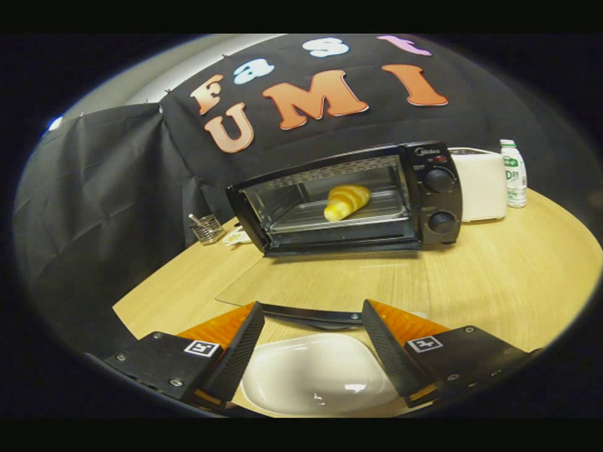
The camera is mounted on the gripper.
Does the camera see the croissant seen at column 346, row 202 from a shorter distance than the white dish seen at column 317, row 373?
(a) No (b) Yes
a
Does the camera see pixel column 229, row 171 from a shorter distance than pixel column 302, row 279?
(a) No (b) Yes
a
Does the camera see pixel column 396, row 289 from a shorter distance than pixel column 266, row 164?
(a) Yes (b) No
a
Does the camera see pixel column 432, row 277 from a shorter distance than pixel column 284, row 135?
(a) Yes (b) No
a
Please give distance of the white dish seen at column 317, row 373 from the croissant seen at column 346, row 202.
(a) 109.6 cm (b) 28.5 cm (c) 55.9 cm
b
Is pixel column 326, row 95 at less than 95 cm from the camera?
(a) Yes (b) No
a
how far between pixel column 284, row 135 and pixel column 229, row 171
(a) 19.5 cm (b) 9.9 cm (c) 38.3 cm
c
